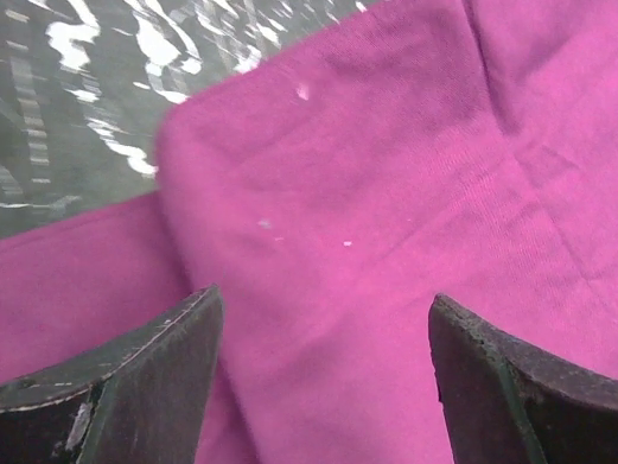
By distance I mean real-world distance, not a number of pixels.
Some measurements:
The vector from the point at (566, 78) to the point at (311, 211) has a length of 16.0 centimetres.
The picture puts the point at (367, 404) at a depth of 20.3 centimetres.
The straight-line distance between the point at (457, 458) and the point at (180, 312) is 7.9 centimetres.
The point at (161, 13) appears at a camera distance of 25.3 centimetres.
The range from the camera to the point at (566, 78) is 24.3 centimetres.
